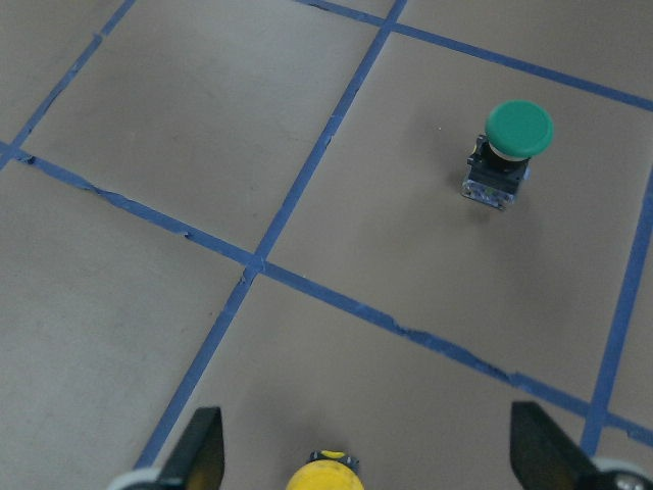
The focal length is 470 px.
Relative to the camera, point (420, 140) sits at a depth of 36 centimeters.
Taking depth into account, point (227, 316) and point (219, 147) are 14 centimeters apart.
Point (370, 421) has a depth from the camera of 30 centimeters.
The distance of point (41, 58) from point (224, 317) is about 31 centimeters.
When point (41, 58) and point (227, 316) are compared by camera distance, the farther is point (41, 58).
In this photo, of point (224, 317) and point (219, 147), the one closer to the camera is point (224, 317).
Point (518, 312) is at a depth of 31 centimeters.
